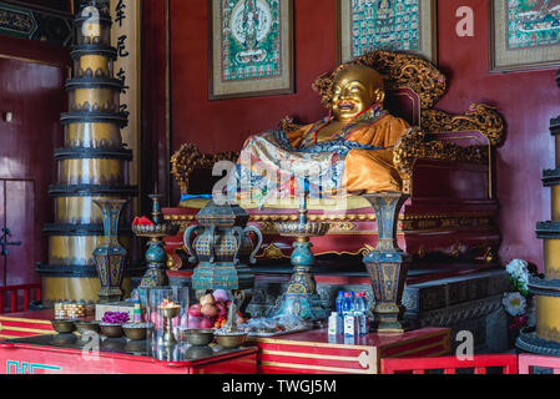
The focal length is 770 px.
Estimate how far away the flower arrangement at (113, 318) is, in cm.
344.5
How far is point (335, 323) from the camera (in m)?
3.289
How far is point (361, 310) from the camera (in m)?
3.359
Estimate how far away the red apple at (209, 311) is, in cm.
341.2
